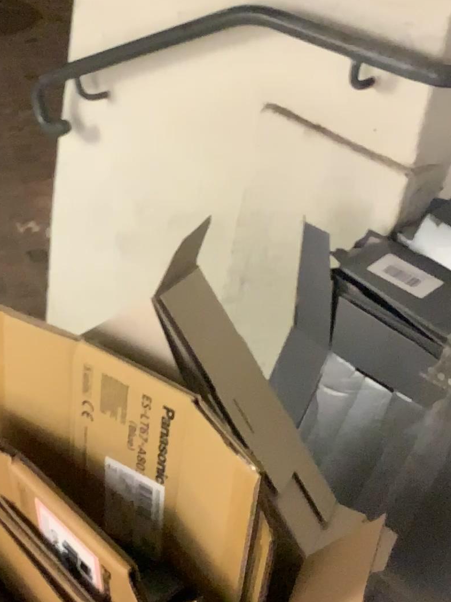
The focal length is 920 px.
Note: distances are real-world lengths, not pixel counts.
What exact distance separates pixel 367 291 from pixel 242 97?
1.68 feet

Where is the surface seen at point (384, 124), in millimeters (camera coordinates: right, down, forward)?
(255, -283, 1474)

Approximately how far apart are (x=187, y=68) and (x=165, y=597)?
109 cm

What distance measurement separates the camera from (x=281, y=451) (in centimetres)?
115

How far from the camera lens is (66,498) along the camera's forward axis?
1.15m

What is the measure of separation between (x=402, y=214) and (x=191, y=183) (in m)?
0.49

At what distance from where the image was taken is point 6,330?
1099mm

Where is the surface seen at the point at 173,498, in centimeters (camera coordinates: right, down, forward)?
(-6, 22, 104)

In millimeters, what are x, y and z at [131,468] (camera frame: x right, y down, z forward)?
(-110, 195, 1068)

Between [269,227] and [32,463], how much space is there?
0.73m

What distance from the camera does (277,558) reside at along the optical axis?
109 cm

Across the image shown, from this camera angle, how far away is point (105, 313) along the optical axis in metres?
2.15

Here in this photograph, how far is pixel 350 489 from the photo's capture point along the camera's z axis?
135 centimetres

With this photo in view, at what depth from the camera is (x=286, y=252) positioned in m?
1.69

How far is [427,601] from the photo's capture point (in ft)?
4.17

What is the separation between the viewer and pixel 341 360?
1414mm
